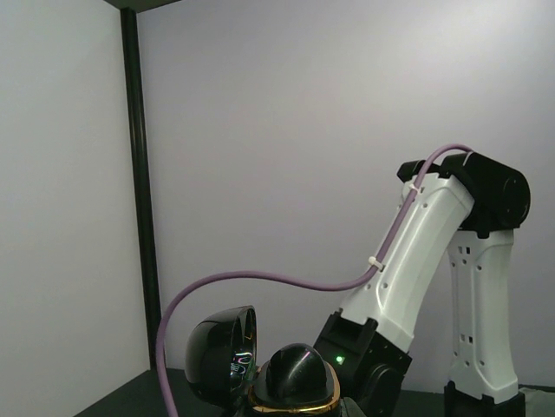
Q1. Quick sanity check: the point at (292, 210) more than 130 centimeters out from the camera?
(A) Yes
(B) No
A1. B

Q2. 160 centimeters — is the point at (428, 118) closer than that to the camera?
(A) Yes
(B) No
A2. A

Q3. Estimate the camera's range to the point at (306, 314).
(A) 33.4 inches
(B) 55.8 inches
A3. A

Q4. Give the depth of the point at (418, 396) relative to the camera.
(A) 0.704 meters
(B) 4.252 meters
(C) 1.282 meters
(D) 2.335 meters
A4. A

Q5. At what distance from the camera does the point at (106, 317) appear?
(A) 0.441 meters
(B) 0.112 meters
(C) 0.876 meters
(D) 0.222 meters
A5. C

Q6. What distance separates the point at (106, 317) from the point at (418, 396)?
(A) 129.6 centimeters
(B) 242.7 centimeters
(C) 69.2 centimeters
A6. C

